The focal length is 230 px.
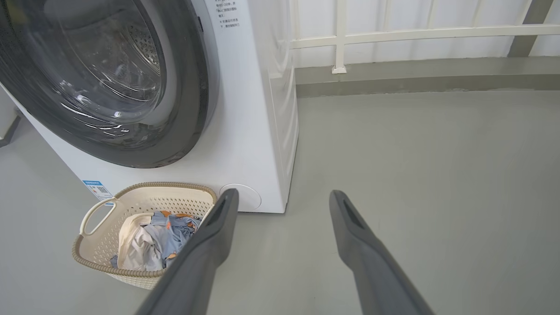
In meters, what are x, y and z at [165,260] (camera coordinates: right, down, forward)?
(-0.244, 0.219, 0.485)

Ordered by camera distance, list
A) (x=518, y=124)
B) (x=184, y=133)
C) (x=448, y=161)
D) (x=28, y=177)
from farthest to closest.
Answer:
(x=28, y=177) > (x=518, y=124) > (x=448, y=161) > (x=184, y=133)

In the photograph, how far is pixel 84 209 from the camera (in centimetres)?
72.4

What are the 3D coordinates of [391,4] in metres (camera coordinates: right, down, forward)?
(0.479, -0.654, 0.986)

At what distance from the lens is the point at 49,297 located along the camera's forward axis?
19.87 inches

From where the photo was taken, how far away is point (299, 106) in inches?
42.76

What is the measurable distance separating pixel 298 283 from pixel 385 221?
0.828 ft

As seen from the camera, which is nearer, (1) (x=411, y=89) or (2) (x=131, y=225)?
(2) (x=131, y=225)

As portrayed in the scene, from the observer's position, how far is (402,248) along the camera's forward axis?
0.495 meters

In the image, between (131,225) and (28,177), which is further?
(28,177)

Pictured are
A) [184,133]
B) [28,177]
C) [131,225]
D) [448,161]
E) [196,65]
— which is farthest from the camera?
[28,177]

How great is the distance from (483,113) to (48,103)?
1291mm

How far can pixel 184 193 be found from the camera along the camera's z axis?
56.6 centimetres

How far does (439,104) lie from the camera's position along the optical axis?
946 mm

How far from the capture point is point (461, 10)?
949mm

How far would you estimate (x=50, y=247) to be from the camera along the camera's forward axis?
0.620 metres

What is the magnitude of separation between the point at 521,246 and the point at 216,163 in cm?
65.9

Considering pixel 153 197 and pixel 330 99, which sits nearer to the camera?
pixel 153 197

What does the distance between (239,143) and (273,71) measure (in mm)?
153

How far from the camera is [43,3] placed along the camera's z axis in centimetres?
37.0

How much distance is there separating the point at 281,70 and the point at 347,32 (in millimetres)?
737

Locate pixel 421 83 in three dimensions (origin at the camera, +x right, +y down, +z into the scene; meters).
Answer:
(0.621, -0.325, 1.021)

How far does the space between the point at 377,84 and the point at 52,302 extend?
1.294 meters
